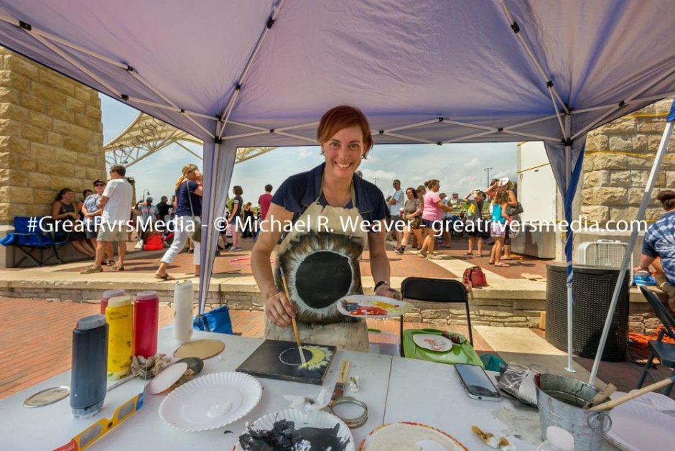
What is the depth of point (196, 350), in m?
1.316
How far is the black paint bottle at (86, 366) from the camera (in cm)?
81.6
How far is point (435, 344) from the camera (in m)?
1.626
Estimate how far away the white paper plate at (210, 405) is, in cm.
90.0
